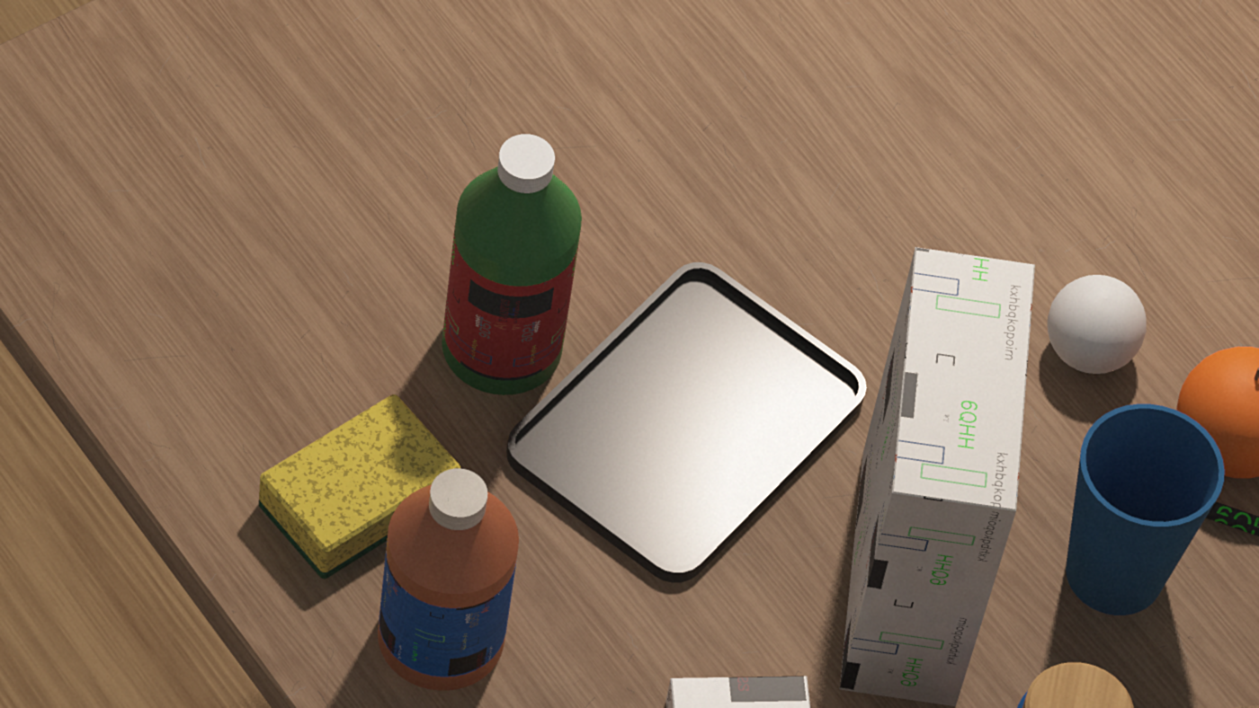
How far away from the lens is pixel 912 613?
2.517 metres

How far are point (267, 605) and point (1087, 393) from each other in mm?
494

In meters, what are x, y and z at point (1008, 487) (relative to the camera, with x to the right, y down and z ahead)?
(0.195, 0.069, 2.431)

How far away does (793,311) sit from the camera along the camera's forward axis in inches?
107.47

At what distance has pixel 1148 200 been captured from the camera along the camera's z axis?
279.9 centimetres

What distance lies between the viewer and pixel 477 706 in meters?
2.563

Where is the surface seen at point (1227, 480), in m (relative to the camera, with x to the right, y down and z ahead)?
(0.341, 0.072, 2.693)

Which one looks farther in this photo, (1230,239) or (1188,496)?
(1230,239)

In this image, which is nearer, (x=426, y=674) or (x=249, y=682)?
(x=426, y=674)

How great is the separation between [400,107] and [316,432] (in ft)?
0.772

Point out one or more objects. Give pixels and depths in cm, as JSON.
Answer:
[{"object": "ball", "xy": [1096, 323], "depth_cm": 268.2}, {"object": "tray", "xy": [686, 421], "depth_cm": 267.6}]

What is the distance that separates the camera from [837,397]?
2.695 meters

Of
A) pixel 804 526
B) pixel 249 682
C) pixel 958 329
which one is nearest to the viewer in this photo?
pixel 958 329

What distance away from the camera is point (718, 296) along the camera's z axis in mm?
2727

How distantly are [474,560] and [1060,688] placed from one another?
317 mm

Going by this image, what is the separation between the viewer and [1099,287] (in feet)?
8.830

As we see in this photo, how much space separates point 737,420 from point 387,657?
0.844ft

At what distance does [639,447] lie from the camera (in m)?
2.663
